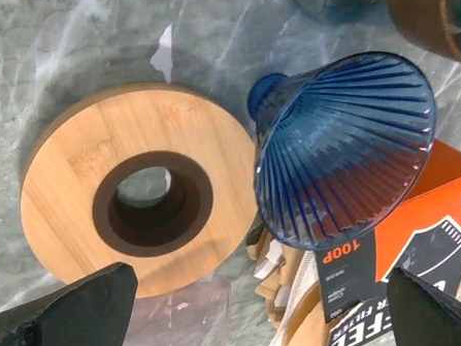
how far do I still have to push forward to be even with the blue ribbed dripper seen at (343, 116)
approximately 11.5cm
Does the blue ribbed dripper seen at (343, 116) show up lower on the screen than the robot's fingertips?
no
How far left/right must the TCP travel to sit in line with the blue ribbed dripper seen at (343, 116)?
4.1cm right
